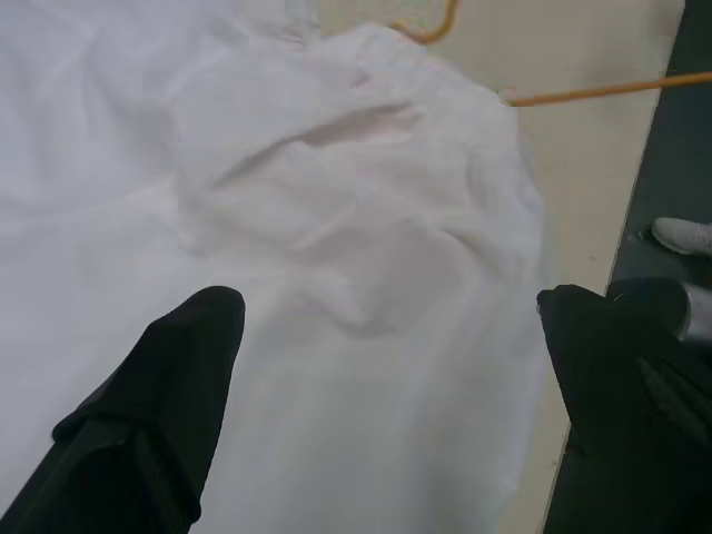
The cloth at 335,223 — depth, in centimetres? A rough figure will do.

21 centimetres

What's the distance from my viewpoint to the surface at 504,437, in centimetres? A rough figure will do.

16 centimetres

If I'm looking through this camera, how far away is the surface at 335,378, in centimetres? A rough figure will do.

17 centimetres

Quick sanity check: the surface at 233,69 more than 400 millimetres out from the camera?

no

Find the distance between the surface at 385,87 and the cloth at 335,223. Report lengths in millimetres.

126 millimetres

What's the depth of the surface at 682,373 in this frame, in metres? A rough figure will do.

0.06 metres

